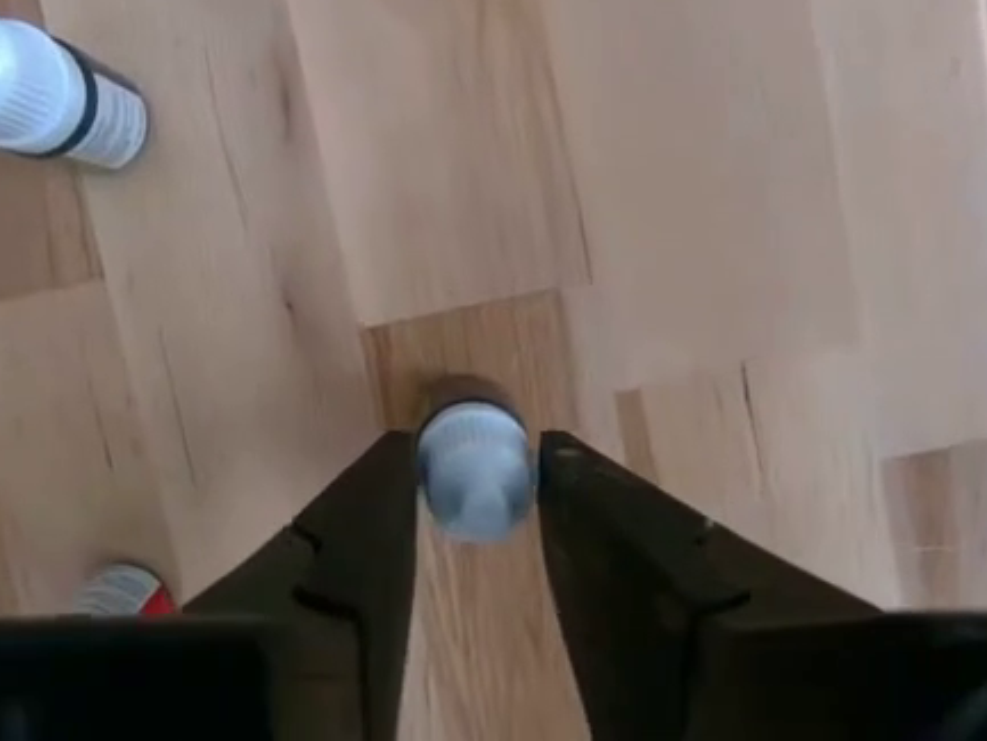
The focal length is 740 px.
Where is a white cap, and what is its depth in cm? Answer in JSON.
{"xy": [475, 459], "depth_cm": 10.2}
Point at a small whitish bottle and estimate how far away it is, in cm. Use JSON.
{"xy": [44, 103], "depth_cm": 10.1}
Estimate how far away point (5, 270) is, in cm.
13.7
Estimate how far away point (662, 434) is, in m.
0.137
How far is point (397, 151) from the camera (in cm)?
13.4
